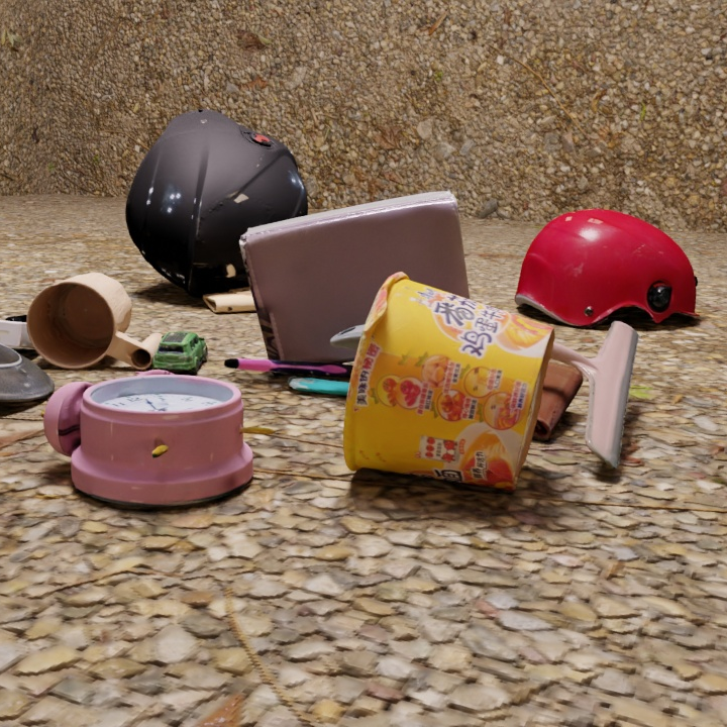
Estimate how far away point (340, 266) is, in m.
0.813
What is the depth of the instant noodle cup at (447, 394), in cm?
60.5
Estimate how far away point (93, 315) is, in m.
0.879
